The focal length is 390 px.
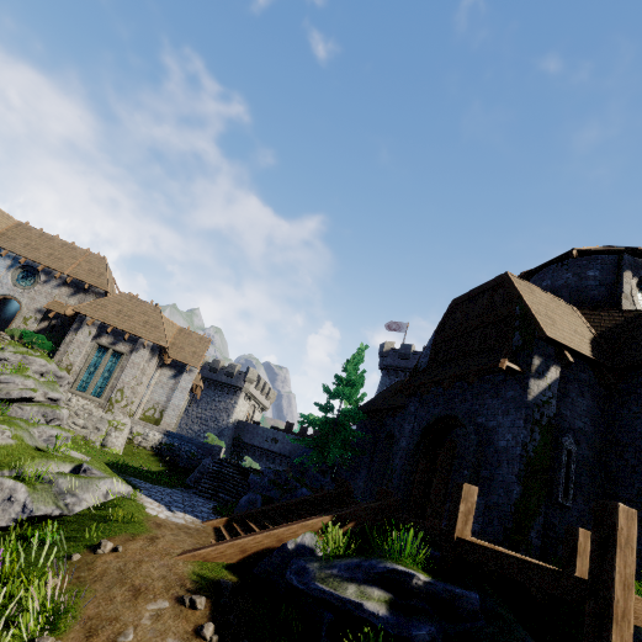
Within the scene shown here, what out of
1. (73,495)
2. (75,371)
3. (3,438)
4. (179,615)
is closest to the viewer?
(179,615)

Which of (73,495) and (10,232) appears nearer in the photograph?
(73,495)

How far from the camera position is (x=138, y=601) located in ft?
22.6

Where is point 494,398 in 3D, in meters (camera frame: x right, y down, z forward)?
(5.28, 2.43, 12.28)

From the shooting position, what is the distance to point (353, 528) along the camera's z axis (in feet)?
32.4

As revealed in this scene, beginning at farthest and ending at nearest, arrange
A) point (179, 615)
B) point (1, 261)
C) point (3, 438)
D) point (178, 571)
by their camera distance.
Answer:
1. point (1, 261)
2. point (3, 438)
3. point (178, 571)
4. point (179, 615)

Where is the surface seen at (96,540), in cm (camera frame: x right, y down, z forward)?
(-515, 504, 846)

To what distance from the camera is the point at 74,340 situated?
2612 centimetres

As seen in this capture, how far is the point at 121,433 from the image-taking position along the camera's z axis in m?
25.3

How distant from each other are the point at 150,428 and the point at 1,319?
17382mm

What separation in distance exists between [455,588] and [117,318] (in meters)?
27.6

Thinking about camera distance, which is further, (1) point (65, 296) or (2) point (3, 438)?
(1) point (65, 296)

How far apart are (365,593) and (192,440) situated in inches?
871

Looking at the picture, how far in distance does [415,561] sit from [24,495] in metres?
9.36

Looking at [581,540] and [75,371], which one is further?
[75,371]

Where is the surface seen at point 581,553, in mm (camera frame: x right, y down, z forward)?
(5517, 4998, 8446)

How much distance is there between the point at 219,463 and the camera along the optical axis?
21179 mm

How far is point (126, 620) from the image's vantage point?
6446 mm

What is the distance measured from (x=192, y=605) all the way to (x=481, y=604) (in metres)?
5.27

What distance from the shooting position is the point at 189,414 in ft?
168

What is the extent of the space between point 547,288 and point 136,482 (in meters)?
18.8

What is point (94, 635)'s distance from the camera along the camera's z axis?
600 centimetres

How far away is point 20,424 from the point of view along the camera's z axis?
12.1 metres
